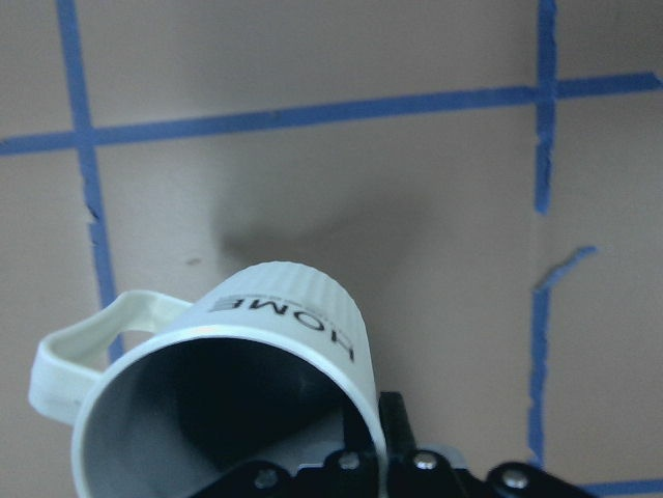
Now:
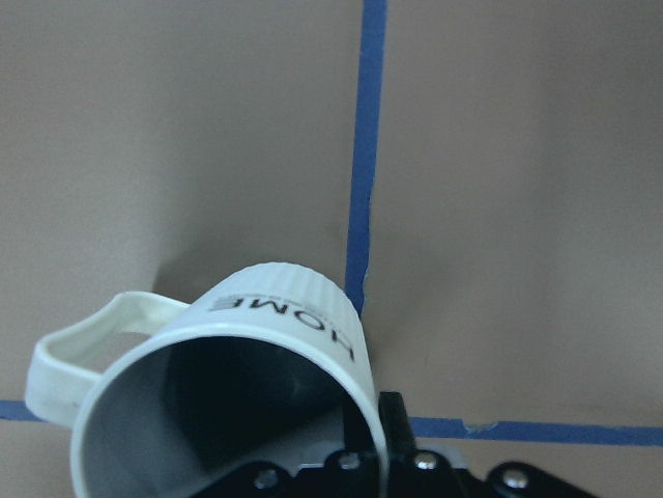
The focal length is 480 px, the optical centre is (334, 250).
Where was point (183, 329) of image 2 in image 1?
moved
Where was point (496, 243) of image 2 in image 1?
out of view
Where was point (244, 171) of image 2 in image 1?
out of view
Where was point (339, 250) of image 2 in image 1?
out of view
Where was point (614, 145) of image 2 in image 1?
out of view
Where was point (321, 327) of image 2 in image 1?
moved
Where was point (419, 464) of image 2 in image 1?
on the gripper
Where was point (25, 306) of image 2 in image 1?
[247, 15]
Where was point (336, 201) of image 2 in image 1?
out of view
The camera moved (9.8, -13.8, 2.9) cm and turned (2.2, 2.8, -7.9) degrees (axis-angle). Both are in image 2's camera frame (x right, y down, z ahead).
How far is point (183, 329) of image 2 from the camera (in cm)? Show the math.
Match in image 1: it moved, so can't triangulate
Depth by eye ≈ 12.0 cm
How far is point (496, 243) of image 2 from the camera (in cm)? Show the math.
Match in image 1: out of view, so can't triangulate
Depth by eye ≈ 20.8 cm
